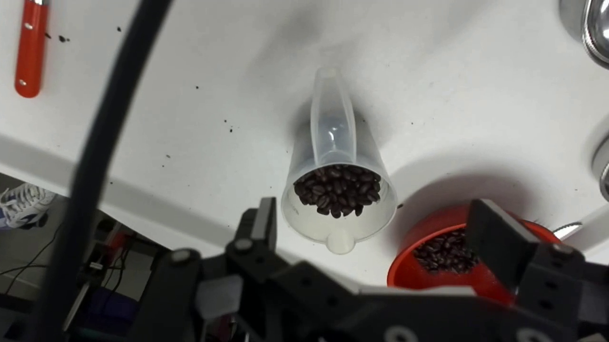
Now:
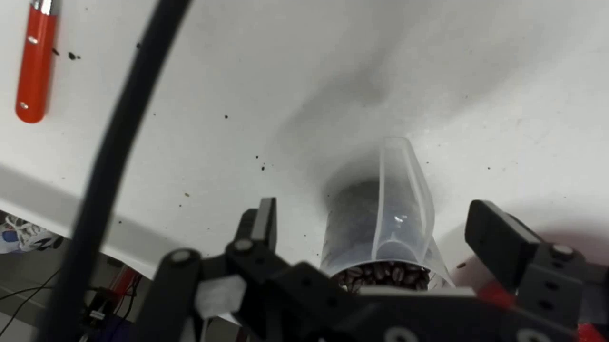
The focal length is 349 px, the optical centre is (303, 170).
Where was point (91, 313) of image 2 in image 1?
[91, 264]
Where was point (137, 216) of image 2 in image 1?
[126, 177]
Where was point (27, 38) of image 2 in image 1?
[24, 24]
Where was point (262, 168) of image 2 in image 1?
[230, 130]
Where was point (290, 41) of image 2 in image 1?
[245, 24]
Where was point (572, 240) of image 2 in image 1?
[484, 181]
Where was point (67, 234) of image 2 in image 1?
[64, 193]
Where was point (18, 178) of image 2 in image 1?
[19, 147]
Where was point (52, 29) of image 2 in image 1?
[44, 16]
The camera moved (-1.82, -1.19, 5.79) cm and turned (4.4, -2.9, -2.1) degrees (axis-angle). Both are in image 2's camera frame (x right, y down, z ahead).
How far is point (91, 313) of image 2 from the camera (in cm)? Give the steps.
In image 1: (91, 264)
Lens distortion: small
Corrected for the turn = (91, 264) rotated by (-4.4, 2.9, 2.1) degrees = (106, 283)
Disparity in y = 283 - 313 = -30 px
Pixels from centre = 283 - 170 = 113 px
Depth = (focal length * move down - pixels from centre * move ahead) / disparity = (349 * (-1.19) - 113 * 5.79) / (-30) = (-415.31 - 654.27) / (-30) = -1069.58 / (-30) = 35.7 cm
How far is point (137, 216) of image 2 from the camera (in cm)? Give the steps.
In image 1: (126, 177)
Lens distortion: small
Corrected for the turn = (126, 177) rotated by (-4.4, 2.9, 2.1) degrees = (146, 197)
Disparity in y = 197 - 216 = -19 px
Pixels from centre = 197 - 170 = 27 px
Depth = (focal length * move down - pixels from centre * move ahead) / disparity = (349 * (-1.19) - 27 * 5.79) / (-19) = (-415.31 - 156.33) / (-19) = -571.64 / (-19) = 30.1 cm
